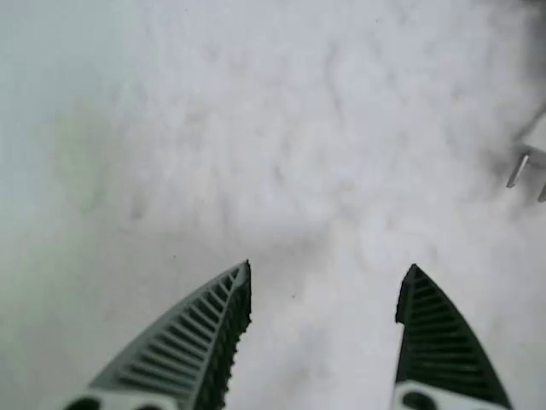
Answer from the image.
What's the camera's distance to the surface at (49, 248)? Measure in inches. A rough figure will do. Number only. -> 7
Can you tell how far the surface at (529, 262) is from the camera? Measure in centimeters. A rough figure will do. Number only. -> 15
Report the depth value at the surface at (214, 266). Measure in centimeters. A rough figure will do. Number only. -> 17
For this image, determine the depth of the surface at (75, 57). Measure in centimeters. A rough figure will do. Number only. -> 20
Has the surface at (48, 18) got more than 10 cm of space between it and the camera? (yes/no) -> yes
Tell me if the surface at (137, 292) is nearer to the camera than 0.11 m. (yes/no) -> no
